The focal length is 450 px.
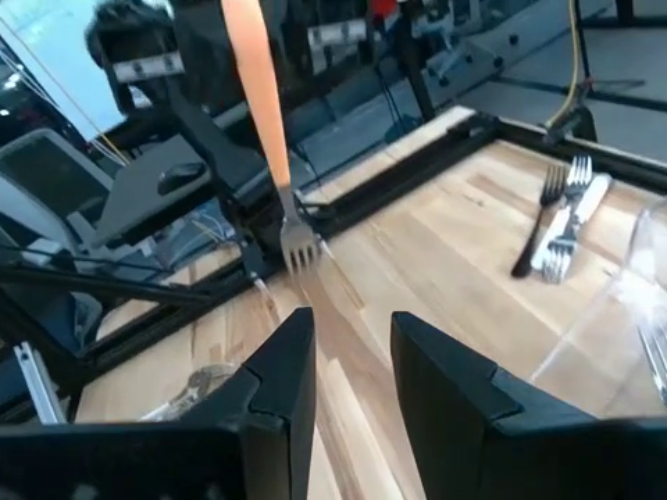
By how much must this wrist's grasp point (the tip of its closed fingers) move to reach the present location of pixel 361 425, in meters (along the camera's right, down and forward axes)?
(0.017, 0.137, 0.288)

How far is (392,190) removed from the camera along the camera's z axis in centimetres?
67.7

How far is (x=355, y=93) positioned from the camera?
355.4 cm

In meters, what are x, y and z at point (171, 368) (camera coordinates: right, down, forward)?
(-0.216, 0.158, 0.593)

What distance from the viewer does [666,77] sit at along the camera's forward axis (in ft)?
7.184

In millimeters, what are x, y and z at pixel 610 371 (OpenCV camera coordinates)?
(207, 91, 339)

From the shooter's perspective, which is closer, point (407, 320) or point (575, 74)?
point (407, 320)

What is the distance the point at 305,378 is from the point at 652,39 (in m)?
3.285

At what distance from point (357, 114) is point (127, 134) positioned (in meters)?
1.754

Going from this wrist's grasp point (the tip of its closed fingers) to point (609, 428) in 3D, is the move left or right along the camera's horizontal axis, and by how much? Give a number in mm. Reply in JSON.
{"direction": "right", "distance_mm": 17}

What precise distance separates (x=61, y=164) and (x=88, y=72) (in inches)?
52.60

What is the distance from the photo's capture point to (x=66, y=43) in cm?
273.4

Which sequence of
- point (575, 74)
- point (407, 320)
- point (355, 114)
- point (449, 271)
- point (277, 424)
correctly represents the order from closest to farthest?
point (277, 424), point (407, 320), point (449, 271), point (575, 74), point (355, 114)

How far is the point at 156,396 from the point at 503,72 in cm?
321.7

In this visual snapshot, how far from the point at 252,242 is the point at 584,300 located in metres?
0.477

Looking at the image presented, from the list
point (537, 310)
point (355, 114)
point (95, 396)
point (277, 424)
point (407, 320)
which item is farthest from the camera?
point (355, 114)

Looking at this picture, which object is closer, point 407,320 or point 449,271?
point 407,320

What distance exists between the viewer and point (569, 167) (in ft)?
1.801

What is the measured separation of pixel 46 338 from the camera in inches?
24.01

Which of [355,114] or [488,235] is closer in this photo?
[488,235]

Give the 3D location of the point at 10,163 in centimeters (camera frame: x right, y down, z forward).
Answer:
(-136.6, -36.7, 184.6)

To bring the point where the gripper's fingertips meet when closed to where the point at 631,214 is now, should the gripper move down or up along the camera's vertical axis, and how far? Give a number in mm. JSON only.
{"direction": "up", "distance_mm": 53}

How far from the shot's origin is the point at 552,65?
2844 mm

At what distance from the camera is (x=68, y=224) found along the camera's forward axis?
2.085 m

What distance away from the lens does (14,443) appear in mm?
33

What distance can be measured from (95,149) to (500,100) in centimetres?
267.6

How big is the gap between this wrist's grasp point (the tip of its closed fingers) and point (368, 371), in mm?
349
